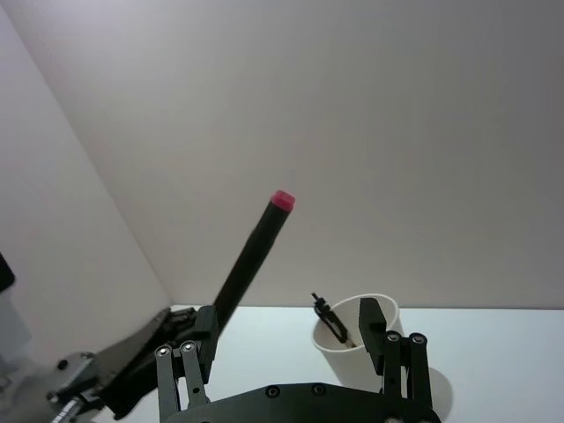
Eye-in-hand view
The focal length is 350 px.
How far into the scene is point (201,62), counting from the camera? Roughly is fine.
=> It's about 52cm away.
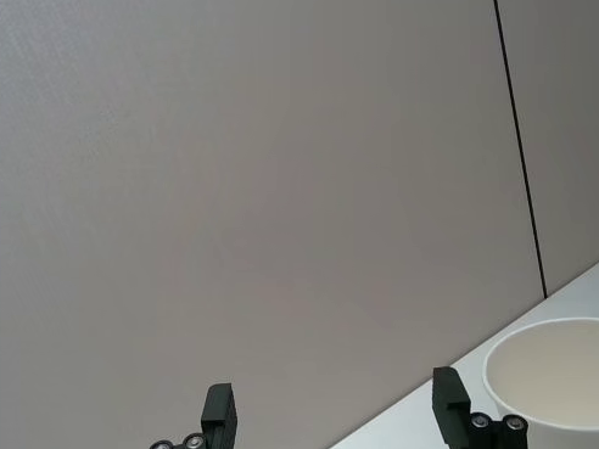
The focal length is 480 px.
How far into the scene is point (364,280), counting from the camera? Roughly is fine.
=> It's about 39cm away.
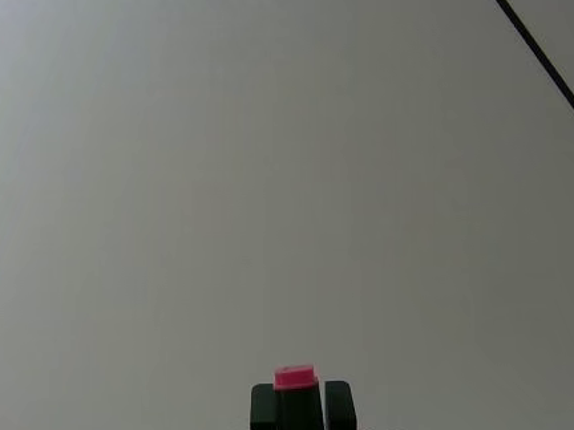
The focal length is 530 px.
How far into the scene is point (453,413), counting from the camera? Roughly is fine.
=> It's about 34cm away.
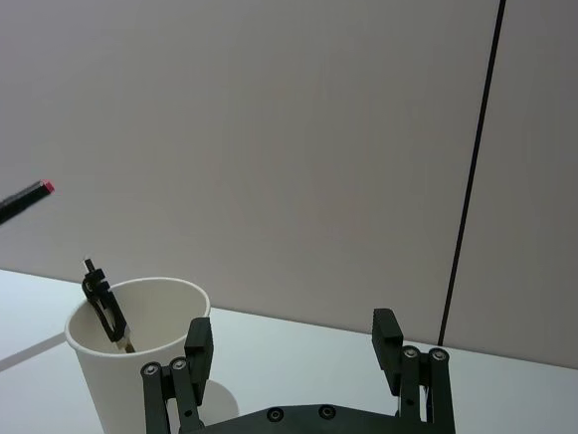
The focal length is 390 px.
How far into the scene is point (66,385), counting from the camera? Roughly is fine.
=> It's about 35cm away.
